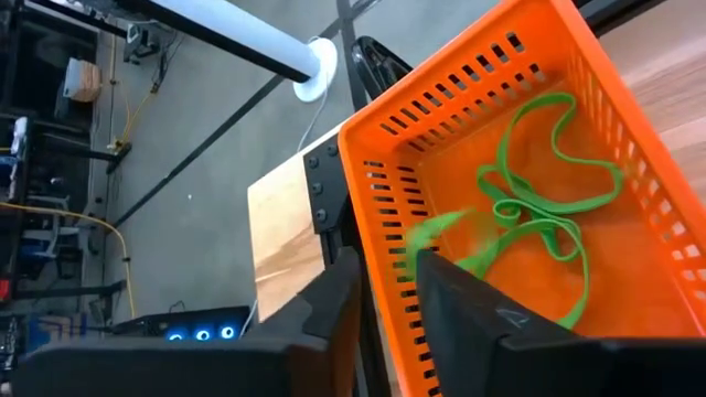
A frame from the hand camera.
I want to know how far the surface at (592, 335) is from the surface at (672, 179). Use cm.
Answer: 8.3 cm
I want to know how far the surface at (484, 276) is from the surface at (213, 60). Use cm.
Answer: 263.0 cm
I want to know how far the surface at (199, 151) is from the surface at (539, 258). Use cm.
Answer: 250.2 cm
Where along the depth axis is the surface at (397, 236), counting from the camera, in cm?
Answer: 18.5 cm
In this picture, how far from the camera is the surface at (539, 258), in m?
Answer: 0.167 m
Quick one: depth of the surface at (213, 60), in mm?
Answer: 2392 mm
